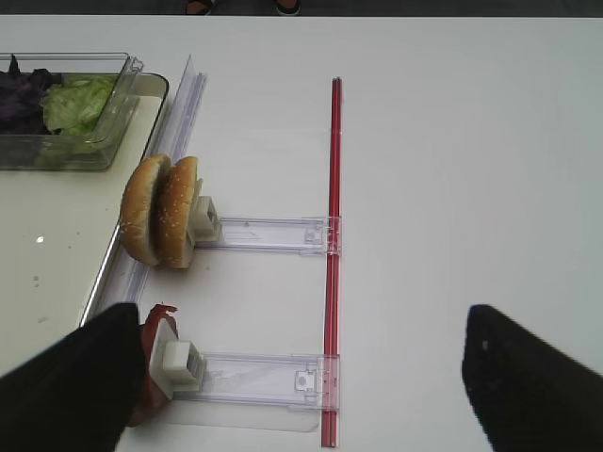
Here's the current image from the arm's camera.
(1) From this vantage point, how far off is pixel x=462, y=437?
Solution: 30.7 cm
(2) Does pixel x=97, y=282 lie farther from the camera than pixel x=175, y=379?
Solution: yes
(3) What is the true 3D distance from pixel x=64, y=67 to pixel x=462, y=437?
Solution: 51.9 cm
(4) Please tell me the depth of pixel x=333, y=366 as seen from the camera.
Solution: 33.6 cm
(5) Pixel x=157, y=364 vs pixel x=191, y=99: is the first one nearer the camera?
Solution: yes
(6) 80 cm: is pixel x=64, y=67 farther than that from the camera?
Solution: no
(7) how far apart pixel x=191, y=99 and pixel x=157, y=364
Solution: 31.8 cm
